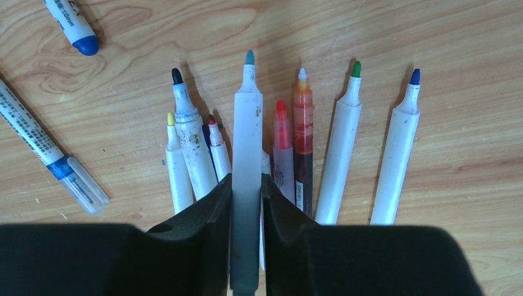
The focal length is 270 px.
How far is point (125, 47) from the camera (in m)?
0.14
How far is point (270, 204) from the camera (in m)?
0.10
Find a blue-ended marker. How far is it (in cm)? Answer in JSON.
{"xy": [79, 30], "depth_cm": 12.5}
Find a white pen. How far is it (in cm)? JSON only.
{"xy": [189, 123], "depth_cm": 13.8}
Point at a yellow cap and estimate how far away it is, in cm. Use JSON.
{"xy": [169, 114], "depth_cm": 14.5}
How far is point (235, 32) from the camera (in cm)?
12.9
